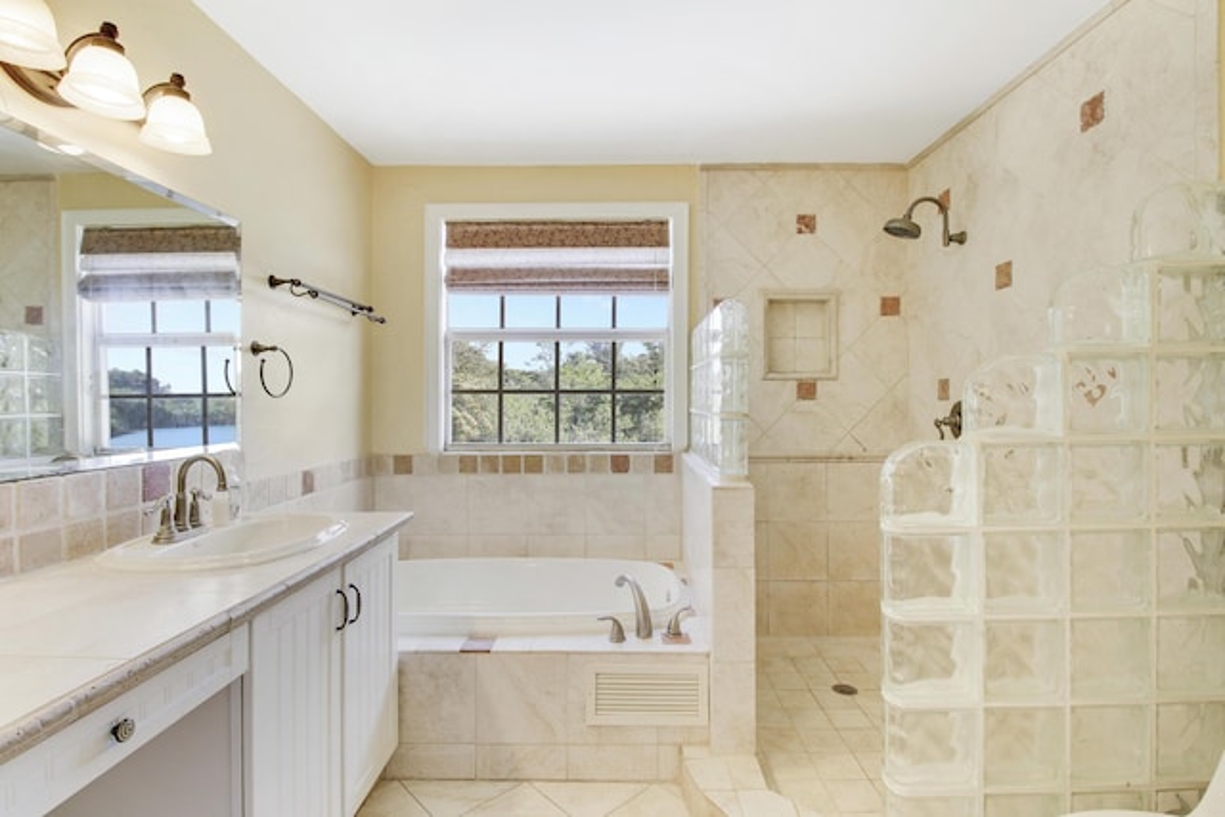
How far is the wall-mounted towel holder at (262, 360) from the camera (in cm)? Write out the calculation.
Endpoints: (256, 340), (274, 399)
Real size ≈ 21.3 cm
Apparent size = √((274 - 256)² + (399 - 340)²) = 62 px
Focal length ≈ 580 px
Distance from the camera = focal length · real size / apparent size = 580 · 21.3 / 62 = 199.3 cm
